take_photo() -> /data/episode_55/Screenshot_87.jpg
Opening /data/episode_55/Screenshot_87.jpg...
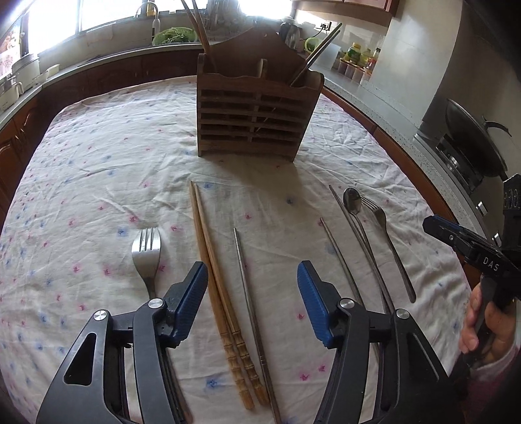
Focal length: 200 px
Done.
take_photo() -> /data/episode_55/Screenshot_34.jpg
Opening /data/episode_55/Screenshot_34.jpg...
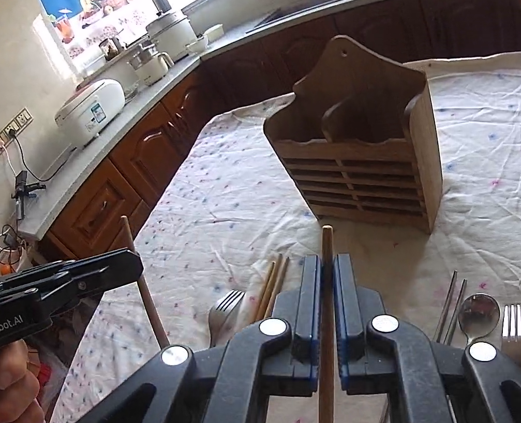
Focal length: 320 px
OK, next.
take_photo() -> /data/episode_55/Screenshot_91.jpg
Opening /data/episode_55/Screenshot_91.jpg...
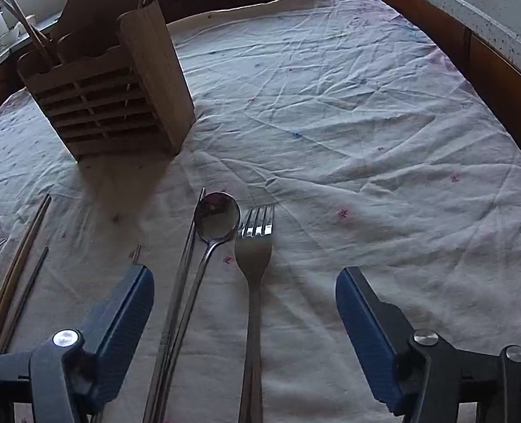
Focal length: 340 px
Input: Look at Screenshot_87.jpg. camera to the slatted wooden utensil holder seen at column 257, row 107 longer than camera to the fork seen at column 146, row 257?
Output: Yes
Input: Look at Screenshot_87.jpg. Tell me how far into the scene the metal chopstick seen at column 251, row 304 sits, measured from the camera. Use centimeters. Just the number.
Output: 15.9
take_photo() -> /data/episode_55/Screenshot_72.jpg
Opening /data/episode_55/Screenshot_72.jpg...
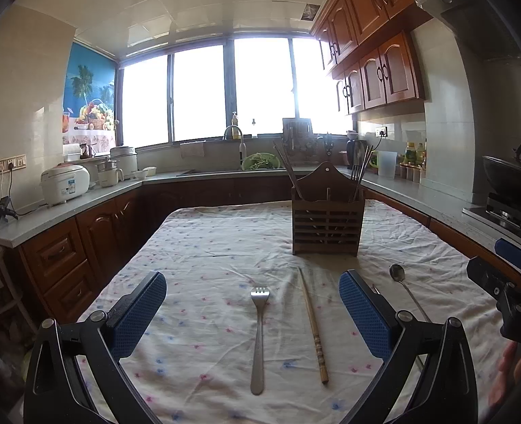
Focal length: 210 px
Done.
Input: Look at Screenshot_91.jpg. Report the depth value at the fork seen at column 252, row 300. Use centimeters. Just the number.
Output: 19.8
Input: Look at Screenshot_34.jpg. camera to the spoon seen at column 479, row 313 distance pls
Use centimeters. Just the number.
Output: 19.4
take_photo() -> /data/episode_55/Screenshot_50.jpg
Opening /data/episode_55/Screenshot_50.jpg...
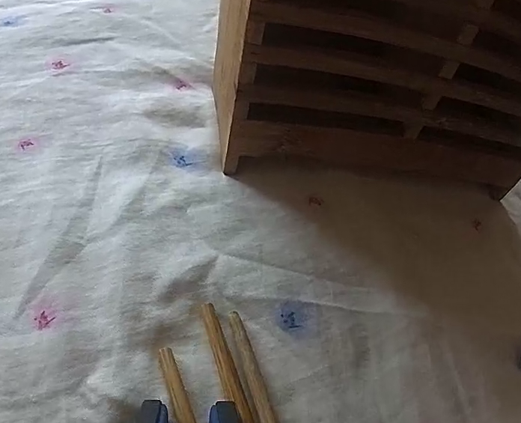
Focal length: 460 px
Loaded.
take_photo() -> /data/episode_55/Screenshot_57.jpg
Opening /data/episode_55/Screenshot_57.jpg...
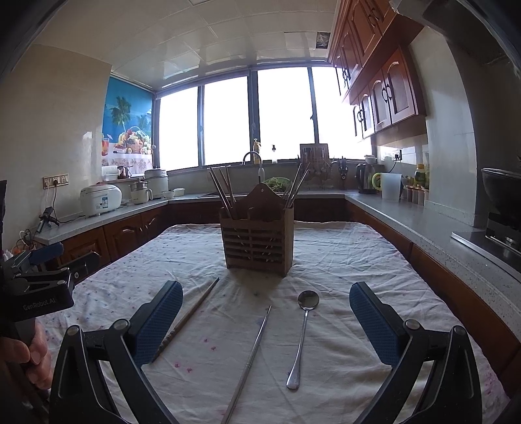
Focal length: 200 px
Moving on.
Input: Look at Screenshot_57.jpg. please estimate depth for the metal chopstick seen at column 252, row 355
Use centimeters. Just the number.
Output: 20.5
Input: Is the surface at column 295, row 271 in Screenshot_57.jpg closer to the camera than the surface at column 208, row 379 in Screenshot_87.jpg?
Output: No
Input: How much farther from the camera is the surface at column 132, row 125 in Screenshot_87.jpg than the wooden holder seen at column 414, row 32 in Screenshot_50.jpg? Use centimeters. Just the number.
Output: 15.7
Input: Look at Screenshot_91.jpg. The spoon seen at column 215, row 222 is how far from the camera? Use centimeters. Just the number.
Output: 23.1
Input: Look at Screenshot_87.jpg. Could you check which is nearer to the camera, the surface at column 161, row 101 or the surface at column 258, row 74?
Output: surface at column 258, row 74
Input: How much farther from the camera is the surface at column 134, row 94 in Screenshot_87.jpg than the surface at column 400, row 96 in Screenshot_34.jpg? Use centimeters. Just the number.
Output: 11.7
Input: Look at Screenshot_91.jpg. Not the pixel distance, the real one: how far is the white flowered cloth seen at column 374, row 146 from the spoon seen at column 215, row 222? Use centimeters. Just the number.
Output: 13.6
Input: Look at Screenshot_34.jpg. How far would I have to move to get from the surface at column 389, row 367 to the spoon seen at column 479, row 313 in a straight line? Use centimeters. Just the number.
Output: 19.1
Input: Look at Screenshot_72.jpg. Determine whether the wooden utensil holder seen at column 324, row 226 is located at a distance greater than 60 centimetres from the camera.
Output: No
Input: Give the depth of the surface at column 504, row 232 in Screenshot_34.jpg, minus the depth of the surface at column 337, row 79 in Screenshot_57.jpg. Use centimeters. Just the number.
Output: -134.5
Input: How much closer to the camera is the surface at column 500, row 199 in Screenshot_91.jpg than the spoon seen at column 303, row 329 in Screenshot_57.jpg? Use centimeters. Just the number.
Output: 5.4
